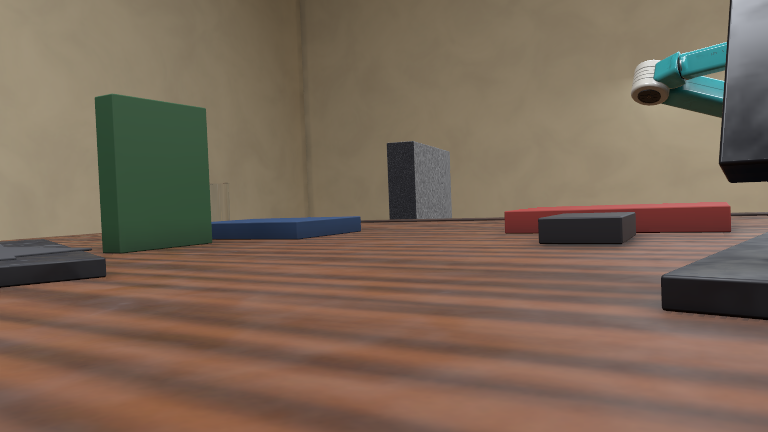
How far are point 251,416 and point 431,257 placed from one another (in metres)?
0.427

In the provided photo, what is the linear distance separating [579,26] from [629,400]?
12.886 feet

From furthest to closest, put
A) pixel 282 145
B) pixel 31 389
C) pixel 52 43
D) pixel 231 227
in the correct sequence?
pixel 282 145 > pixel 52 43 > pixel 231 227 > pixel 31 389

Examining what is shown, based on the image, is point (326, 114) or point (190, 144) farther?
point (326, 114)

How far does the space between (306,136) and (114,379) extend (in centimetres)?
466.8

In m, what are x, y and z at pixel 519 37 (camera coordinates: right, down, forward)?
(0.908, -1.197, 3.885)

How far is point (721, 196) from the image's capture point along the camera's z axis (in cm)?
335.0

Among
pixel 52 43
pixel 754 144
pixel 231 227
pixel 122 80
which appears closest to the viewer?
pixel 754 144

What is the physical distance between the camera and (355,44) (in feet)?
14.815

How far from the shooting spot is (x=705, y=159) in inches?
133.15

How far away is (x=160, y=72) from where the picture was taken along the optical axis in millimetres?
3536

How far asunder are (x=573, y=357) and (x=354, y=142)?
440.5 cm

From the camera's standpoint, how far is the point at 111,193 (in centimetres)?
80.1

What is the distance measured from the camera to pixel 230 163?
403.6cm

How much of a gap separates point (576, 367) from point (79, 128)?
3371 millimetres

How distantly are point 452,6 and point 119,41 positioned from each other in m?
2.206

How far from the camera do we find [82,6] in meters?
3.103

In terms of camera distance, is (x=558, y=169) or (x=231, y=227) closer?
(x=231, y=227)

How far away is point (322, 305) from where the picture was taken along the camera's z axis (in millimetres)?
335

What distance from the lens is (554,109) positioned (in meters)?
3.793

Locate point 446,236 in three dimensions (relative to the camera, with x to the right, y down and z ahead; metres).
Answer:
(0.096, 0.031, 0.887)

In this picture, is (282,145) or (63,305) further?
(282,145)

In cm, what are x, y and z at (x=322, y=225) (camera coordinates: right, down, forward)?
(-10.8, 1.7, 101.5)
